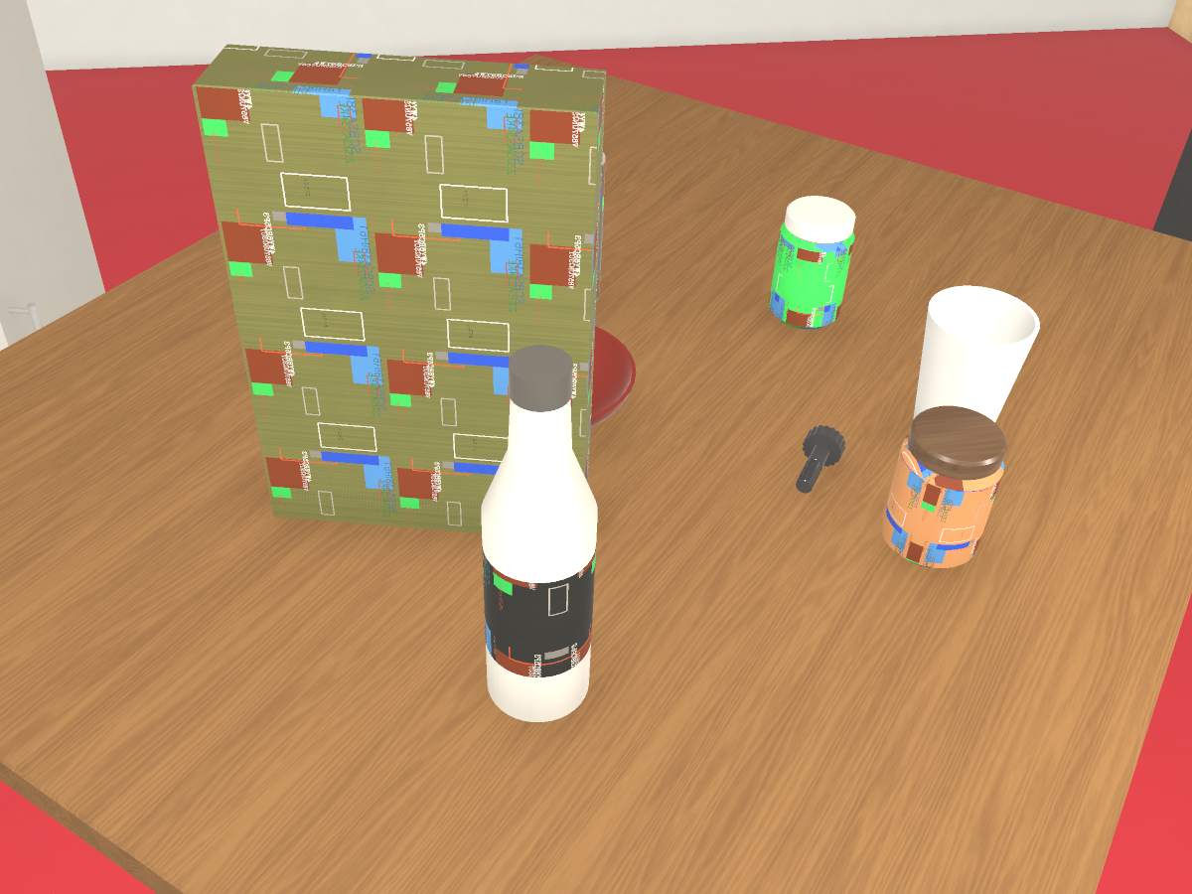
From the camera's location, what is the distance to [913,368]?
95.4 cm

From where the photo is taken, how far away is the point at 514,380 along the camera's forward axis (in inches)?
21.43

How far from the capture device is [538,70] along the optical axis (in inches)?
24.82

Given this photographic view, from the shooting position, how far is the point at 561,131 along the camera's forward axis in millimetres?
600

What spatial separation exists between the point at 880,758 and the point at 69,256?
142.7 cm

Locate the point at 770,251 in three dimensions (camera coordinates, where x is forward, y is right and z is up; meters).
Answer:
(1.085, 0.160, 0.179)

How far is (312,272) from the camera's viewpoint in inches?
26.27

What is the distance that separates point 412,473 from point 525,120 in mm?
256

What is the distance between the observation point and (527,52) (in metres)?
3.553

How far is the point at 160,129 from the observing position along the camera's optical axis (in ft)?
10.074

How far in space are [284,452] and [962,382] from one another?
456mm

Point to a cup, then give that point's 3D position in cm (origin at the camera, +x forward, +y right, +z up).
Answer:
(970, 362), at (79.8, 25.3, 5.7)

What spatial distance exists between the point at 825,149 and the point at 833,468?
0.520 meters

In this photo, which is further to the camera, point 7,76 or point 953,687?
point 7,76

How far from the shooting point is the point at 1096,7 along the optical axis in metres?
3.818

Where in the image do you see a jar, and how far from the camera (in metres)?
(812, 261), 0.942 metres

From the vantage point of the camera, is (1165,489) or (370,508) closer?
(370,508)

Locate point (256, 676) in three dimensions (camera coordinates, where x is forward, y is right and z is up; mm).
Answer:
(692, -198, -135)

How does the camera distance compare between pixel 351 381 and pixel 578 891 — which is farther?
pixel 351 381
